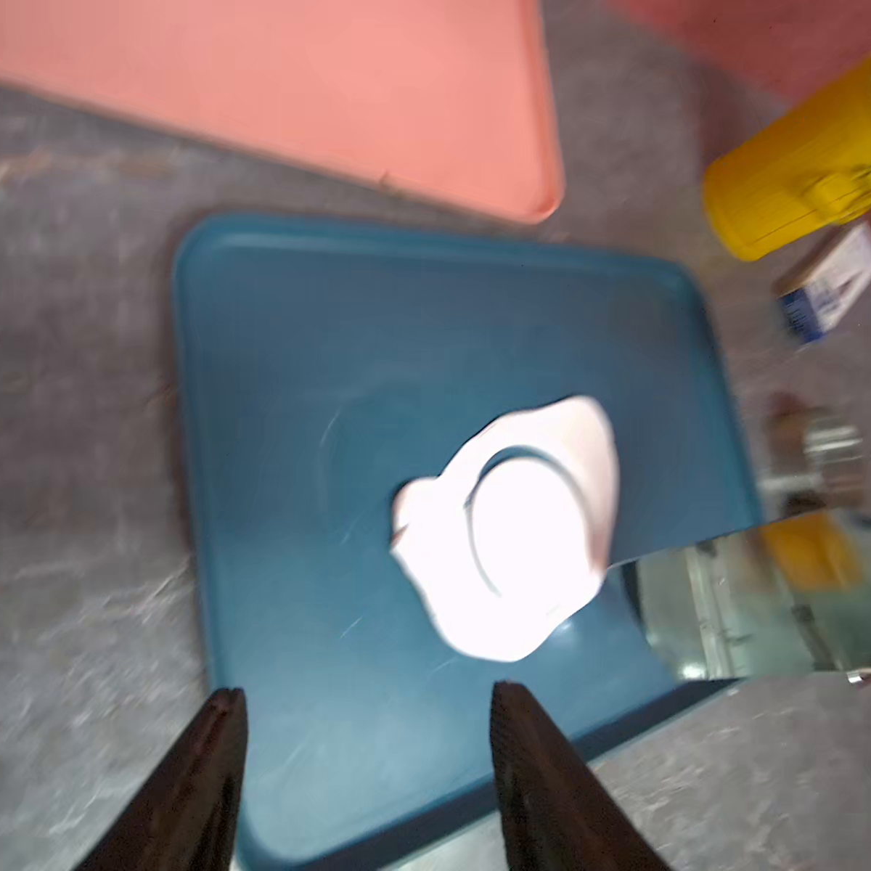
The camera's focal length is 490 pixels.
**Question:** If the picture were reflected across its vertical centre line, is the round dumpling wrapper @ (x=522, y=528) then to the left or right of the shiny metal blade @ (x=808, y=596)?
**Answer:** Right

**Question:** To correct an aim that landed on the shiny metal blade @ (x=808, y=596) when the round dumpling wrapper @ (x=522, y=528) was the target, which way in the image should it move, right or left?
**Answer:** Left

